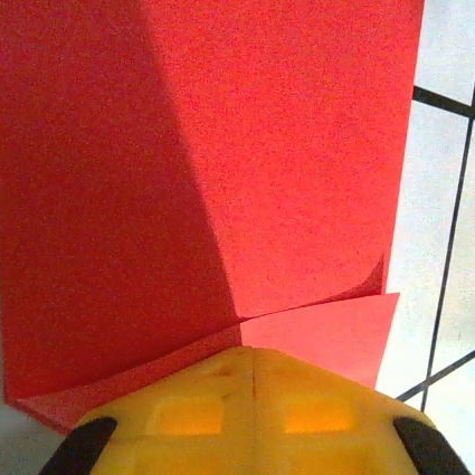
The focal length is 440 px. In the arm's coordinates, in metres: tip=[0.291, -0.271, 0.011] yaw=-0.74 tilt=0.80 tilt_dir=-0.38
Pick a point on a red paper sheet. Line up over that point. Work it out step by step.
Red paper sheet: at (202, 101)
Going straight down, the gripper lands at: (243, 367)
Gap right in the image: about -0.010 m
Gap up in the image: about 0.056 m
Image right, in the arm's axes = (cos(yaw), sin(yaw)) = (cos(-0.74), sin(-0.74)) = (0.738, -0.674)
Image up, in the arm's axes = (-sin(yaw), cos(yaw)) = (0.674, 0.738)
Move = gap right * image right + gap up * image up = -0.010 * (0.738, -0.674) + 0.056 * (0.674, 0.738) = (0.030, 0.048) m
New position = tip + move = (0.291, -0.271) + (0.030, 0.048) = (0.321, -0.223) m
Distance to move = sqrt(0.030^2 + 0.048^2) = 0.057 m
Lined up already (within 0.02 m)? 0.057 >= 0.02, so no
